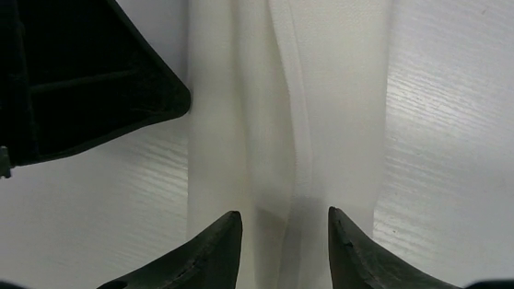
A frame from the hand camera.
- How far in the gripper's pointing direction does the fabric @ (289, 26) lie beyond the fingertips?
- 3.6 inches
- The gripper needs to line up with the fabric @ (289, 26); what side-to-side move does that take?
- Right by 0.1 inches
